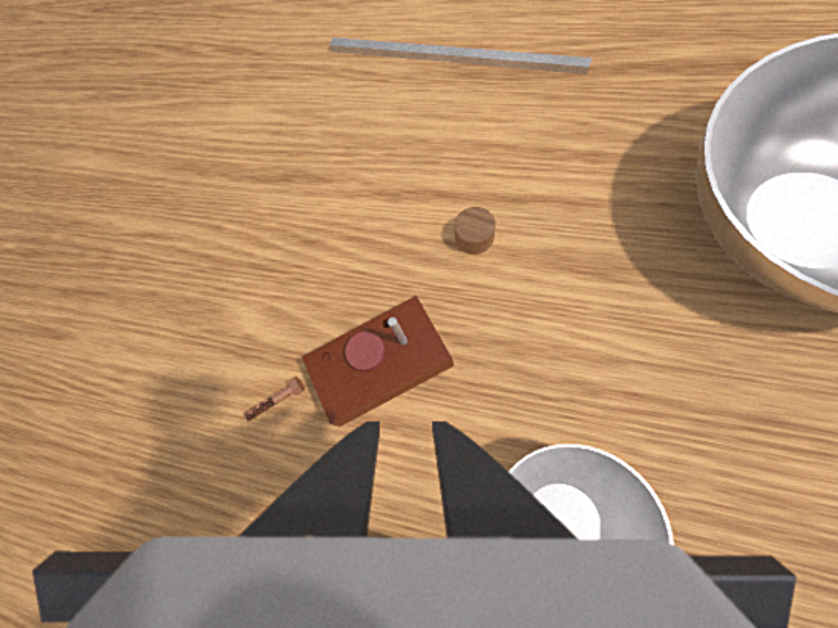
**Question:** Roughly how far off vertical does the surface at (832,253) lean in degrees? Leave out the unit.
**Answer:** 90

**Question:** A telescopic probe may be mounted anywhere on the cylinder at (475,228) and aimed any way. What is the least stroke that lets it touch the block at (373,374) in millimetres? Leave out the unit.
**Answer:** 57

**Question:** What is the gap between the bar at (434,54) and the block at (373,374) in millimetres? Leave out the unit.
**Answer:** 245

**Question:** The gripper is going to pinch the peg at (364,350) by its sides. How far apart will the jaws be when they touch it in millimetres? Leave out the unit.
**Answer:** 28

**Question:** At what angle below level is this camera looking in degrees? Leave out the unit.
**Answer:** 69

